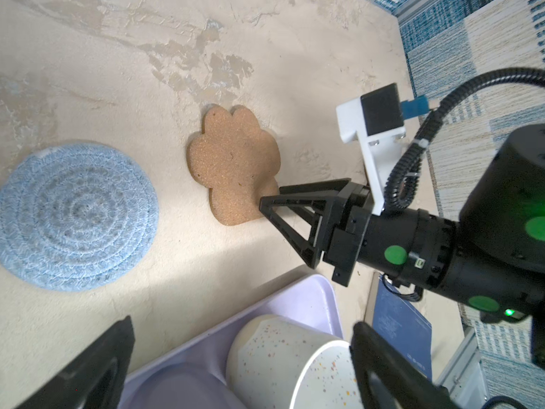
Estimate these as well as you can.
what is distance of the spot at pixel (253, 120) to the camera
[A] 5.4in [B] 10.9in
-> B
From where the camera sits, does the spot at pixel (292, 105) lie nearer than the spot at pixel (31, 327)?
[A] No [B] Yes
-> A
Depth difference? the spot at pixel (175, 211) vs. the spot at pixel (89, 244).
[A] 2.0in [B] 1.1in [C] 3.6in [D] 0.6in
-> A
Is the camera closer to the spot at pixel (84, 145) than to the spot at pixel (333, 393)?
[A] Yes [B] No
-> A
